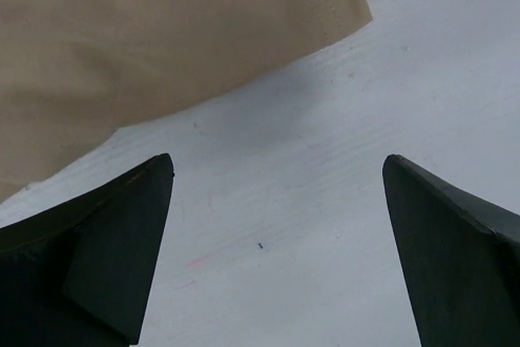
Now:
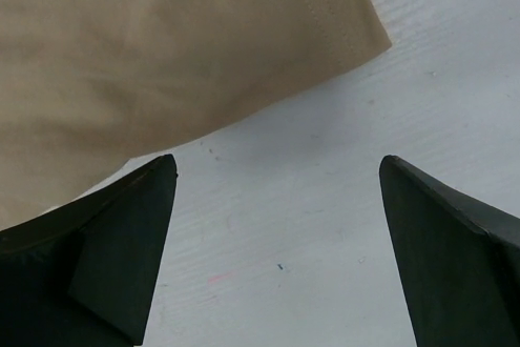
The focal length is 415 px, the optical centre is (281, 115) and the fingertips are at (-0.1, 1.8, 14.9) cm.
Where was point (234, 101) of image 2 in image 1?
[222, 72]
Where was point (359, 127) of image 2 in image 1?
[340, 99]
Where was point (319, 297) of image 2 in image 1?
[298, 275]
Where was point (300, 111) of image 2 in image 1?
[286, 84]
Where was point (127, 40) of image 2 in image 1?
[116, 6]
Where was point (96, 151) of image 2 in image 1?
[79, 123]
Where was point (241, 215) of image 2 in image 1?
[222, 192]
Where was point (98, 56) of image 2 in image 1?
[84, 21]
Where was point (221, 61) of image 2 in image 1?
[211, 30]
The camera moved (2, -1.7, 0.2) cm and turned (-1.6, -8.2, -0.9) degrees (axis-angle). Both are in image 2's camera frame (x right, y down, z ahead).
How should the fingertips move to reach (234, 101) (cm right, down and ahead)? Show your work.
In image 1: (222, 72)
Lens distortion: small
Corrected for the turn = (222, 72) rotated by (1.6, 8.2, 0.9) degrees = (282, 60)
Disparity in x = 282 - 234 = 48 px
Pixels from centre = 282 - 281 = 1 px
Depth = (focal length × move right - pixels from centre × move ahead) / disparity = (415 × 2 - 1 × 0.2) / 48 = (830 - 0.2) / 48 = 829.8 / 48 = 17.3 cm
Right of the camera = (x - centre x) × depth / focal length = (234 - 281) × 17.3 / 415 = -2.0 cm
Down from the camera = (y - centre y) × depth / focal length = (101 - 115) × 17.3 / 415 = -0.6 cm
Offset = (right, down, depth) - fingertips = (-2.0, -0.6, 17.3) - (-0.1, 1.8, 14.9) = (-1.9, -2.4, 2.4) cm
Between the fingers? no
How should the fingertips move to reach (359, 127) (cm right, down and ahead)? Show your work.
In image 1: (340, 99)
Lens distortion: small
Corrected for the turn = (340, 99) rotated by (1.6, 8.2, 0.9) degrees = (403, 88)
Disparity in x = 403 - 359 = 44 px
Pixels from centre = 403 - 281 = 122 px
Depth = (focal length × move right - pixels from centre × move ahead) / disparity = (415 × 2 - 122 × 0.2) / 44 = (830 - 24.4) / 44 = 805.6 / 44 = 18.3 cm
Right of the camera = (x - centre x) × depth / focal length = (359 - 281) × 18.3 / 415 = 3.4 cm
Down from the camera = (y - centre y) × depth / focal length = (127 - 115) × 18.3 / 415 = 0.5 cm
Offset = (right, down, depth) - fingertips = (3.4, 0.5, 18.3) - (-0.1, 1.8, 14.9) = (3.5, -1.3, 3.4) cm
Between the fingers? no
